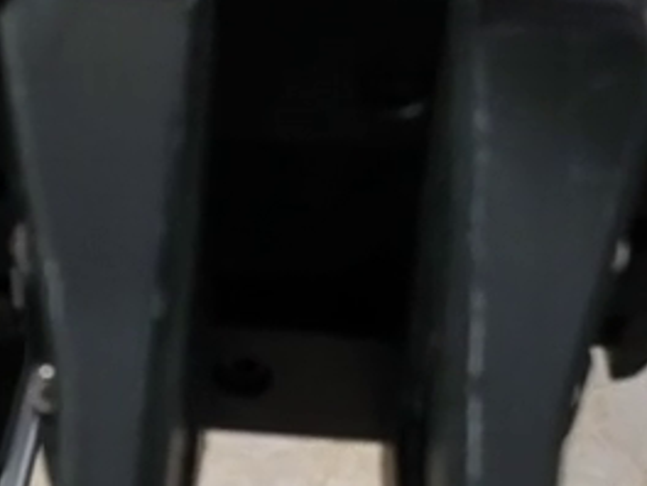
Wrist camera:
- nearer of the surface at (626, 474) and the surface at (94, 283): The surface at (94, 283).
- depth reading for the surface at (94, 180): 11.0 cm.
- range to the surface at (476, 325): 10.5 cm.
- distance between the surface at (8, 33) and the surface at (626, 474): 43.8 cm.
- camera depth of the surface at (155, 15): 11.9 cm.
- the surface at (52, 92) range from camera: 11.5 cm.
- line length the surface at (94, 283) to the surface at (52, 92): 2.1 cm.
- camera range to the surface at (8, 33): 11.8 cm.
